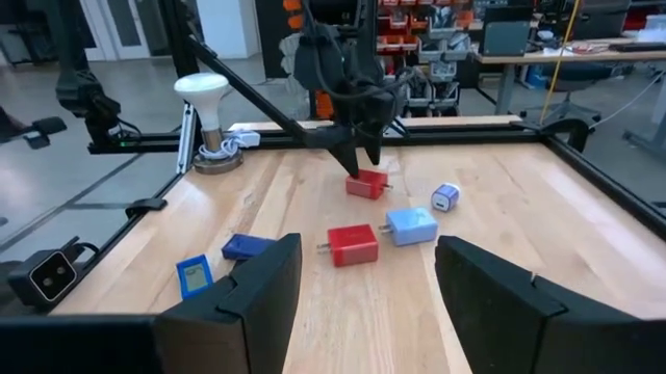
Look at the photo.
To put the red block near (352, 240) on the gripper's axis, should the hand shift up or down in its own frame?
Down.
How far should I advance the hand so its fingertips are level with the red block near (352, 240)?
265 mm.
